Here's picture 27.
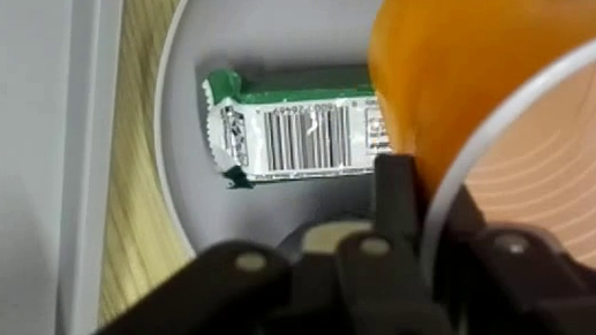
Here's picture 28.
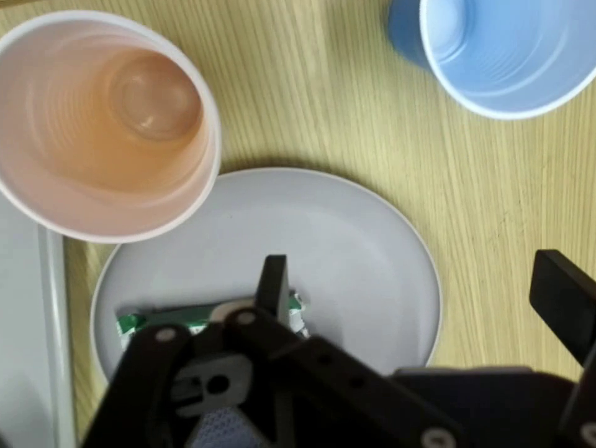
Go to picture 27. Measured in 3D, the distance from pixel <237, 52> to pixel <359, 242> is 20.2 centimeters.
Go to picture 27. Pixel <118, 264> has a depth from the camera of 37.1 centimeters.
